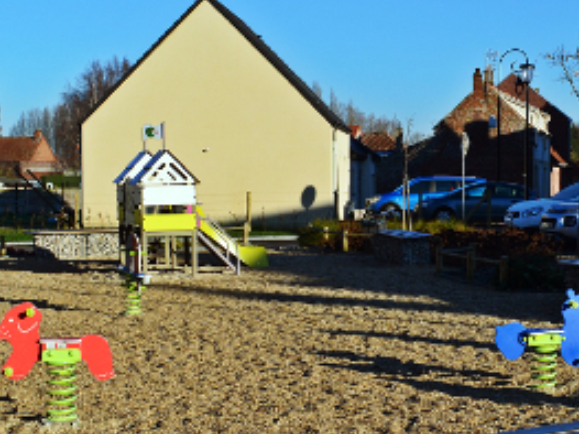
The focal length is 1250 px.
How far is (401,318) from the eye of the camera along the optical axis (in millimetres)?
16442

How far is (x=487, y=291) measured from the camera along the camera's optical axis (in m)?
19.8

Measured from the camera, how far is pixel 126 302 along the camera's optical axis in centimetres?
1995

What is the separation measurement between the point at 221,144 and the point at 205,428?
32.6m

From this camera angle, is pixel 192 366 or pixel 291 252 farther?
pixel 291 252

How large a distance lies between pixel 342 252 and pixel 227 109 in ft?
43.6

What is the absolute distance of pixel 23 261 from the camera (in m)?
29.6

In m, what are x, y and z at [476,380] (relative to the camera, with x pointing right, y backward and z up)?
(1.76, -11.65, -1.53)

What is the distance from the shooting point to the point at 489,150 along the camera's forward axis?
200 feet

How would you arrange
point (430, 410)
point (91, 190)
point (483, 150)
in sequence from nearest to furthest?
point (430, 410)
point (91, 190)
point (483, 150)

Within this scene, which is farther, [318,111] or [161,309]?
[318,111]

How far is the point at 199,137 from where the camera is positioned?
42242 mm

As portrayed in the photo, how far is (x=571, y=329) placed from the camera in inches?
444

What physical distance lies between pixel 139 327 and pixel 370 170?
43.6 metres

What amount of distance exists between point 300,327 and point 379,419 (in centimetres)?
603

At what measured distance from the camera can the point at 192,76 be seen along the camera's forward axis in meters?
42.1

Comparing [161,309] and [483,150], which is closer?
[161,309]

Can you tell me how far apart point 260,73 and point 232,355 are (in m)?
29.0

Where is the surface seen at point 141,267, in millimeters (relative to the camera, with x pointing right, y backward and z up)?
(-2521, -21708, -879)

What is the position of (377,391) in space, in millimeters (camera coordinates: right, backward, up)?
(798, -11224, -1571)

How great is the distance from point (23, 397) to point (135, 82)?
31.1 m

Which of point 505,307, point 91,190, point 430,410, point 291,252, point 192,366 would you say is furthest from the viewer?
point 91,190

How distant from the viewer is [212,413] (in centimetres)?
1054
